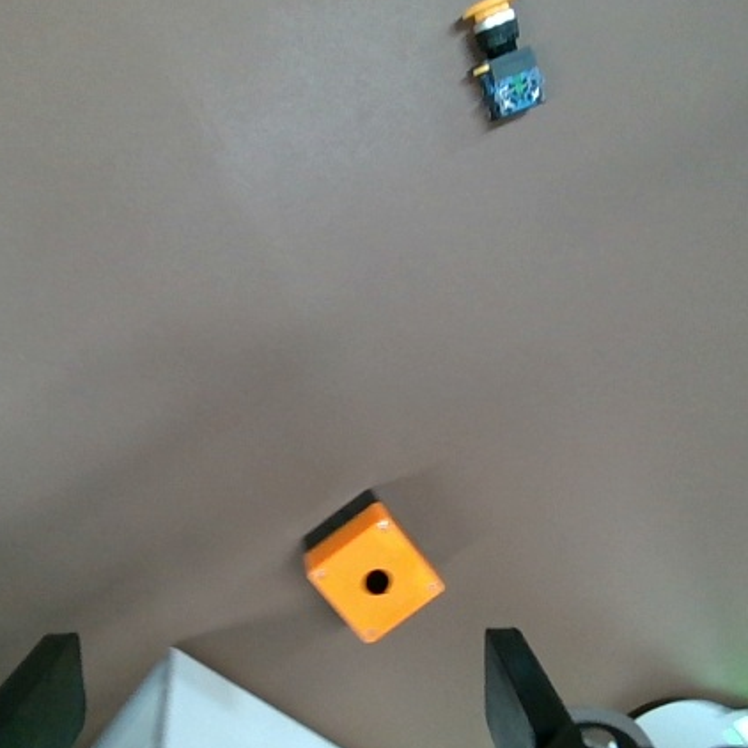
Question: What's the spacing between the jaw tips and the orange box located at 376,578?
Answer: 14.5 inches

